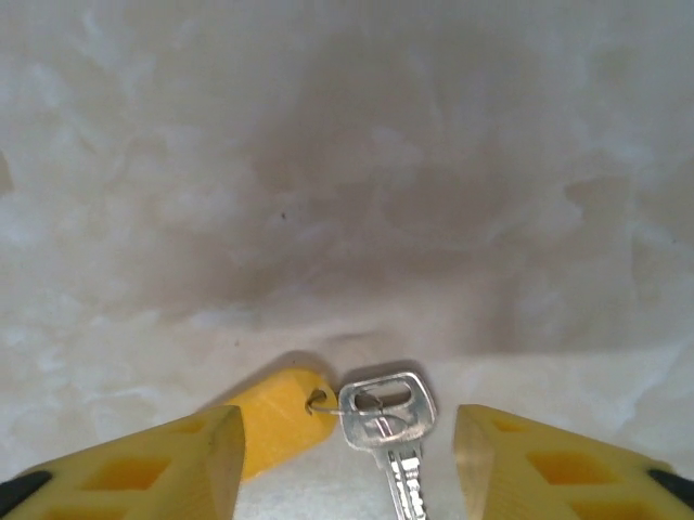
**The spot at pixel (442, 501): more than 240 mm from the lens or not? (Y/N)**
N

**Work out how far the spot at pixel (691, 270) is from the spot at pixel (538, 210). Measure in millimeters.**
around 39 mm

**Which is farther from the spot the photo was taken from, the spot at pixel (324, 493) or the spot at pixel (612, 477)?**
the spot at pixel (324, 493)

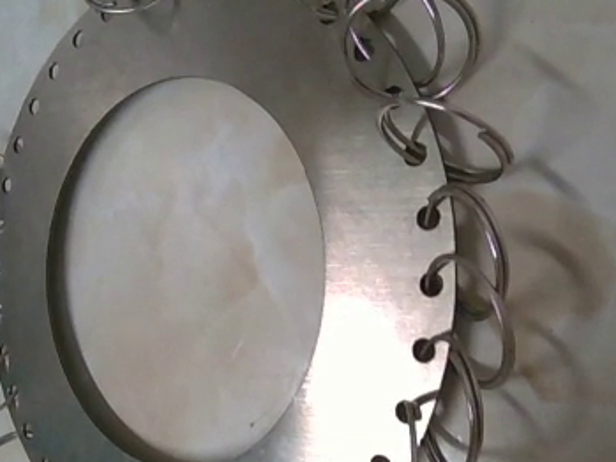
**The spot at pixel (433, 334): more than 60 mm from the lens or not? (Y/N)**
Y

**Work out how far the spot at pixel (203, 286) is from the spot at pixel (433, 334). Measure in millimeters.**
around 59 mm

**Which is farther from the spot the photo was taken from, the spot at pixel (332, 267) or the spot at pixel (595, 186)?**
the spot at pixel (332, 267)

